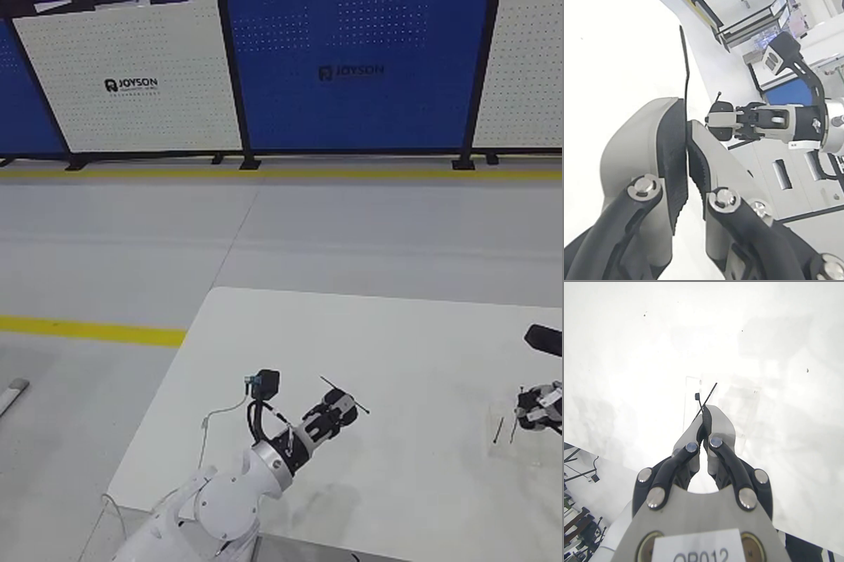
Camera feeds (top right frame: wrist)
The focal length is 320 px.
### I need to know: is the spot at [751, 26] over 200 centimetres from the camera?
Yep.

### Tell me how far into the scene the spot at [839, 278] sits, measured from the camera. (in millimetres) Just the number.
75

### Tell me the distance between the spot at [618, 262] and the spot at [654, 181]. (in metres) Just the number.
0.026

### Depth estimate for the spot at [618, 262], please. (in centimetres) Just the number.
7.8

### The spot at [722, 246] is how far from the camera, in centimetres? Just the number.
9.4

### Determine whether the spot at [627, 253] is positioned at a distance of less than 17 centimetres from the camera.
Yep.

